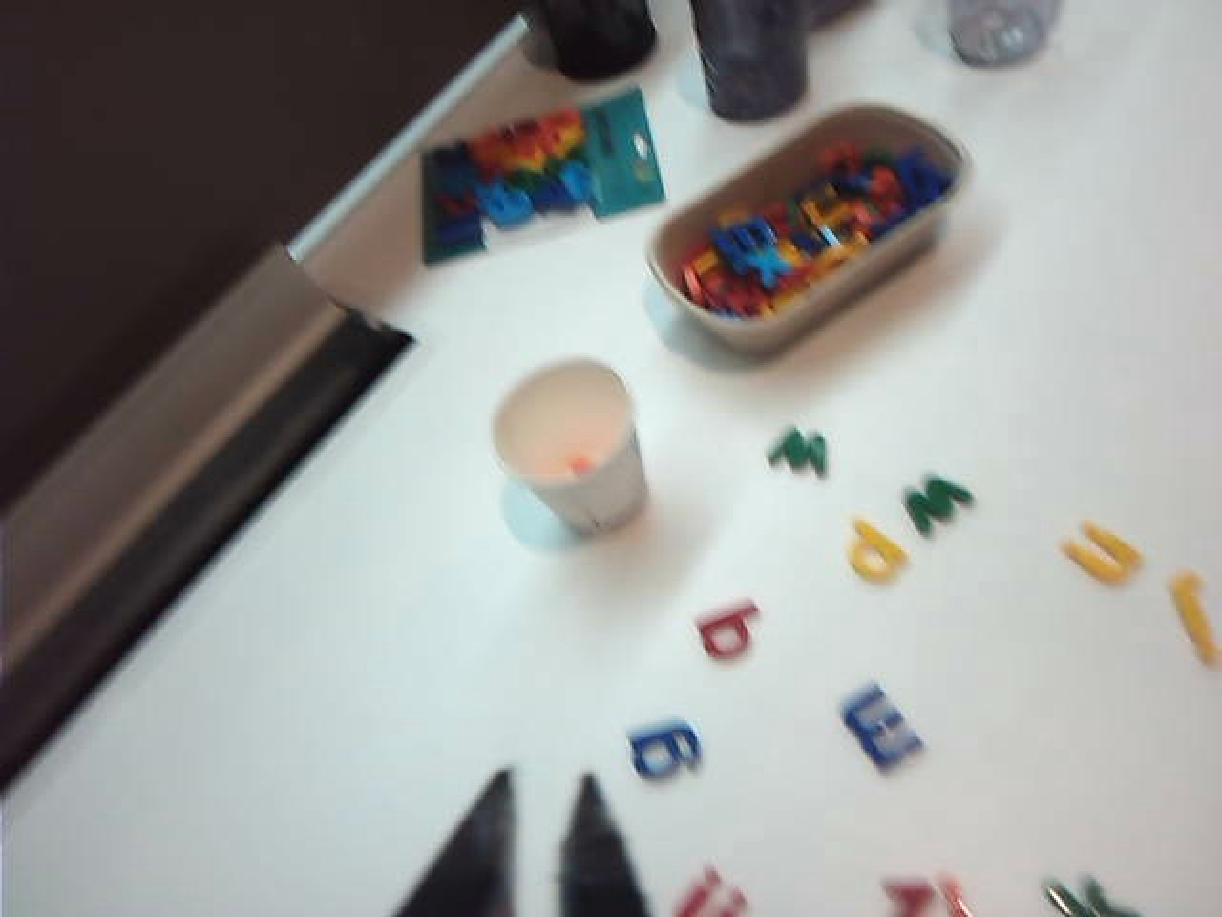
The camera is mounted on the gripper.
Query: Would a 40 millimeters slot accommodate the paper cup at pixel (562, 428) widthwise?
Result: No
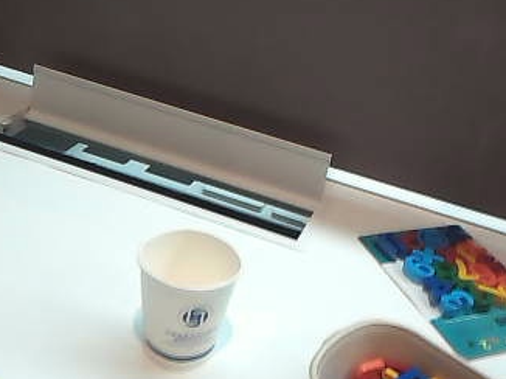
Query: Would a 98 millimeters slot accommodate the cup at pixel (191, 269) widthwise?
Result: Yes
